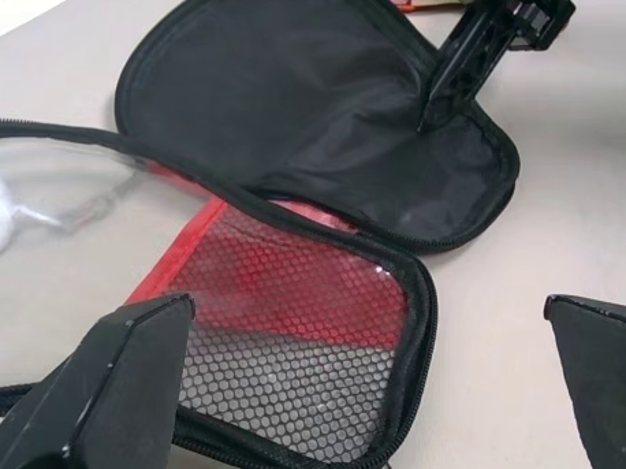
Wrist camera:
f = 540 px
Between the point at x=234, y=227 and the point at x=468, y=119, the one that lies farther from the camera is the point at x=468, y=119.
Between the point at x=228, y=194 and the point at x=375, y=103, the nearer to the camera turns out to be the point at x=228, y=194.
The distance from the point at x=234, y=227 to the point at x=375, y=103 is 0.137 m.
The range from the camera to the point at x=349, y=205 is 0.287 m.
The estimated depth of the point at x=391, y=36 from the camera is 0.378 m.
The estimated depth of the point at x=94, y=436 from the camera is 0.063 m.
